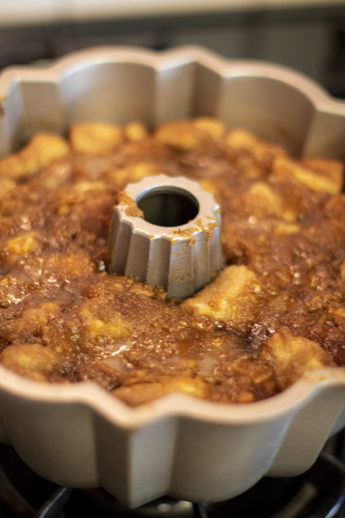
<question>Can I get the width of the baked dough piece at [227, 297]? In centimeters, please. Reply in plain English.</question>
<answer>A gripper closing on the baked dough piece at [227, 297] needs an opening of about 3.0 cm.</answer>
<question>need width of the bundt pan center tube at [167, 235]
In centimeters, please. Reply in plain English.</question>
<answer>Measured across, the bundt pan center tube at [167, 235] comes to 6.5 cm.</answer>
<question>How far is the bundt pan center tube at [167, 235] from the baked dough piece at [227, 297]? In centimeters, please. Reply in plain English.</question>
<answer>Going straight from the bundt pan center tube at [167, 235] to the baked dough piece at [227, 297] covers 4.5 cm.</answer>
<question>how far away is the baked dough piece at [227, 297] from the camera in this shot
In centimeters, please. Reply in plain English.</question>
<answer>The distance between the lens and the baked dough piece at [227, 297] is 42.6 cm.</answer>
